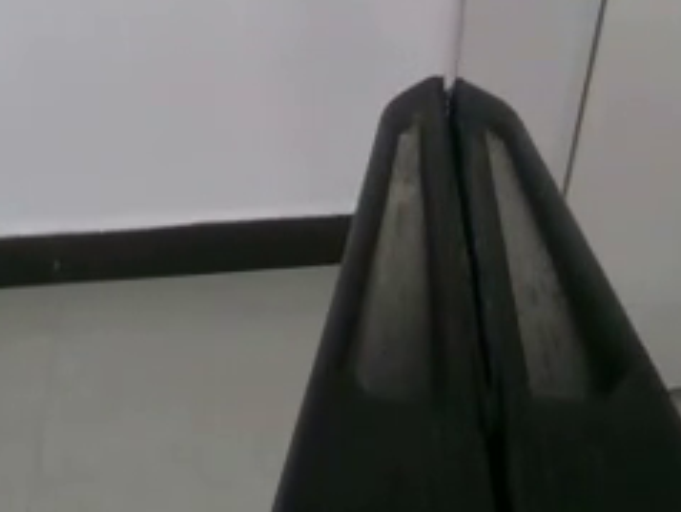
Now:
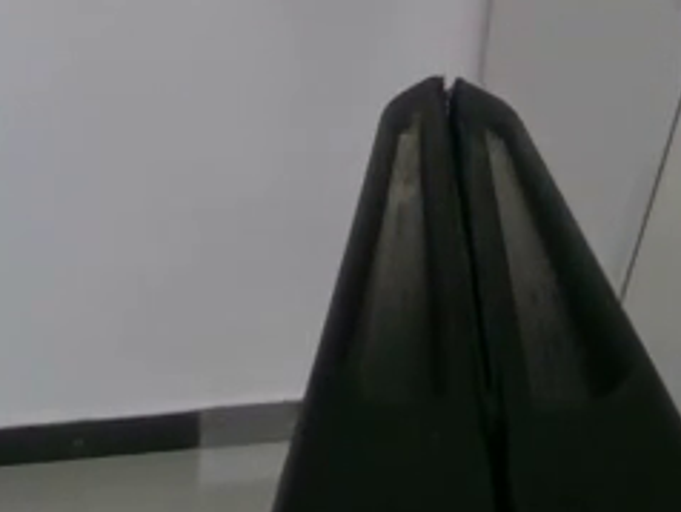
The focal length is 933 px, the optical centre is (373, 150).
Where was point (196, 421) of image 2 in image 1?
[179, 241]
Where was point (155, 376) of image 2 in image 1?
[137, 180]
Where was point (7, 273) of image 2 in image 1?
out of view
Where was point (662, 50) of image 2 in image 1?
out of view
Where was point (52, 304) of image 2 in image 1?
[26, 81]
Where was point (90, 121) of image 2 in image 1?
out of view
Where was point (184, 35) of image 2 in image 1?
out of view
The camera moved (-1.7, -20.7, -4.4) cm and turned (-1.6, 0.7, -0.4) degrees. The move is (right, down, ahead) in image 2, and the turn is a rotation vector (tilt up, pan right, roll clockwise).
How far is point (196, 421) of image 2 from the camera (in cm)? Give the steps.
Match in image 1: (179, 241)
Lens distortion: small
With the camera's turn undone = (179, 241) rotated by (1.6, -0.7, 0.4) degrees = (167, 214)
Shift in y = 214 - 421 = -207 px
Pixels from centre = 214 - 150 = 64 px
Depth = (focal length * move down - pixels from centre * move ahead) / shift = (933 * (-20.7) - 64 * (-4.4)) / (-207) = (-19313.1 - (-281.6)) / (-207) = -19031.5 / (-207) = 91.9 cm
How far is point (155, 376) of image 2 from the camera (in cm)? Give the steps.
Match in image 1: (137, 180)
Lens distortion: small
With the camera's turn undone = (137, 180) rotated by (1.6, -0.7, 0.4) degrees = (125, 152)
Shift in y = 152 - 376 = -224 px
Pixels from centre = 152 - 150 = 2 px
Depth = (focal length * move down - pixels from centre * move ahead) / shift = (933 * (-20.7) - 2 * (-4.4)) / (-224) = (-19313.1 - (-8.8)) / (-224) = -19304.3 / (-224) = 86.2 cm
